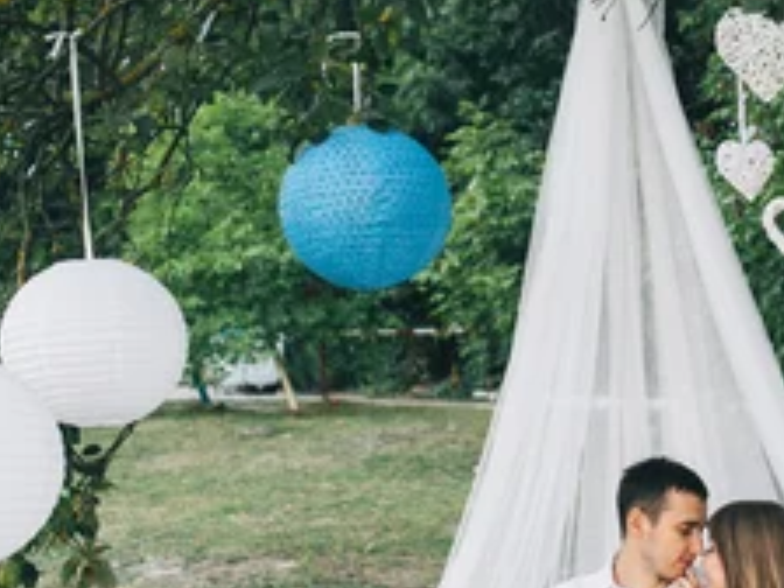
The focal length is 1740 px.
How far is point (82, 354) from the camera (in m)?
2.852
